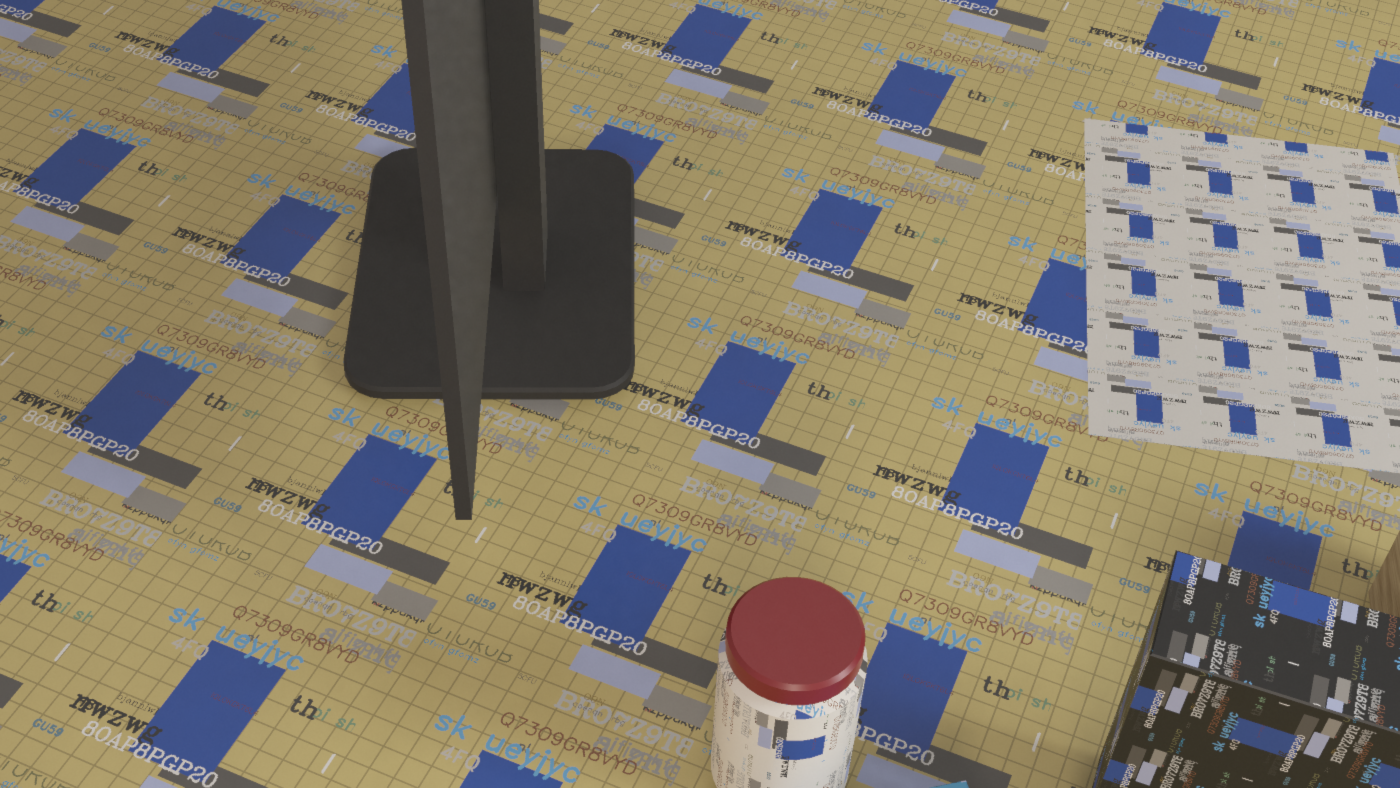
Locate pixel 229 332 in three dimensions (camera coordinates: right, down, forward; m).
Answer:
(-0.281, -0.037, 1.067)

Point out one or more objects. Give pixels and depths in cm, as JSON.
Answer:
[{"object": "monitor", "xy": [539, 262], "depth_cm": 106.9}]

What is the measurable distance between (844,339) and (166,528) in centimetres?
40.7

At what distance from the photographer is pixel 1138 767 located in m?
0.78

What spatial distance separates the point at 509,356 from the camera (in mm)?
1047

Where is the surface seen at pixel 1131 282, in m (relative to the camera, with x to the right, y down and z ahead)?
(0.271, -0.070, 1.123)

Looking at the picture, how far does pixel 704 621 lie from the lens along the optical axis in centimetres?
93.5

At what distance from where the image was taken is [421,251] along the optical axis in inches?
43.56

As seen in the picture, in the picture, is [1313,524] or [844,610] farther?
[1313,524]

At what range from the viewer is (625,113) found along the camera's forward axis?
4.012ft

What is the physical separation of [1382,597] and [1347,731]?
24.4 centimetres

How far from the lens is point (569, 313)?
1.07 meters

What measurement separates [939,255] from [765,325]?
13.1cm

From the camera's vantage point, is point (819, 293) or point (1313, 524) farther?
point (819, 293)

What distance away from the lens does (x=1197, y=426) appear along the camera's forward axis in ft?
3.42

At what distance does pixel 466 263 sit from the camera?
0.84m

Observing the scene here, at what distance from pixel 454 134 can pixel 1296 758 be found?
44.4 centimetres

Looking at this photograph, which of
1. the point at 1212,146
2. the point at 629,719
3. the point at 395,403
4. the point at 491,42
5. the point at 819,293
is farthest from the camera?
the point at 1212,146
